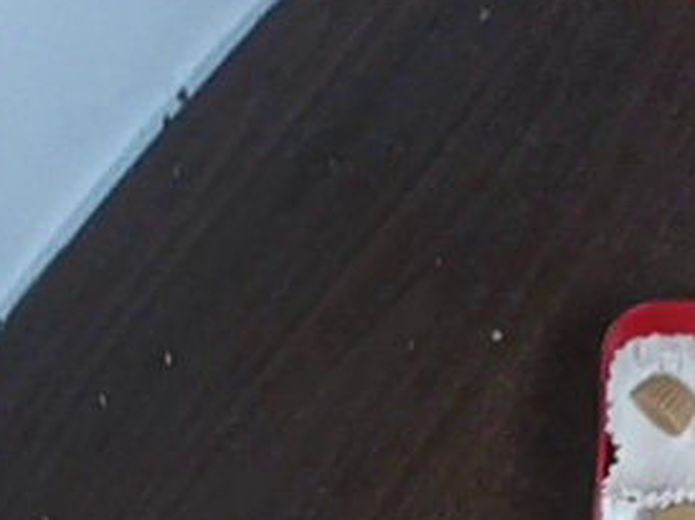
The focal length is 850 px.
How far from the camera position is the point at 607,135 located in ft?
1.418

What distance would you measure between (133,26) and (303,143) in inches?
6.31

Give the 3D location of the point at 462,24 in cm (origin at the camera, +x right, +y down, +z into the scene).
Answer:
(7.1, -14.8, 51.7)

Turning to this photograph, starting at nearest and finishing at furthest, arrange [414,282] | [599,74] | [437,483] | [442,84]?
[437,483] < [414,282] < [599,74] < [442,84]

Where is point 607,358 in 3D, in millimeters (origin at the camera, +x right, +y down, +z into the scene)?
(99, 37, 315)

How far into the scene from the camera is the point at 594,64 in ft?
1.516

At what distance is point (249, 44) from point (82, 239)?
0.177 metres

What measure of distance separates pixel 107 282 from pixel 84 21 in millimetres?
175

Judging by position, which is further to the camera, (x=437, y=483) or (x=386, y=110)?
(x=386, y=110)

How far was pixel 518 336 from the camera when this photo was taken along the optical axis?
0.387m

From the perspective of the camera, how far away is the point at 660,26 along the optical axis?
0.460 metres

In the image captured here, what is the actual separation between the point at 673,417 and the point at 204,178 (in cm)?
31.8

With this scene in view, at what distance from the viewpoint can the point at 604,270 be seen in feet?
1.276

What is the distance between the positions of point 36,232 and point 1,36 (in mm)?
136

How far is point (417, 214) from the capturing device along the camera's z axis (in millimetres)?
447

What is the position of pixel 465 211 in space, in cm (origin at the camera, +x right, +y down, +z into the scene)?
(6.1, -2.5, 43.7)

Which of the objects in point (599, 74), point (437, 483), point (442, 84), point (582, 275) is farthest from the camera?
point (442, 84)

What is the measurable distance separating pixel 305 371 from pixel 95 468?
0.128 m

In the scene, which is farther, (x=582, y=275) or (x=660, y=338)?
(x=582, y=275)

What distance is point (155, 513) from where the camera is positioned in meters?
0.406

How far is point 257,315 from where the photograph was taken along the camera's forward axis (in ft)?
1.475

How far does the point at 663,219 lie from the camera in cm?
39.3
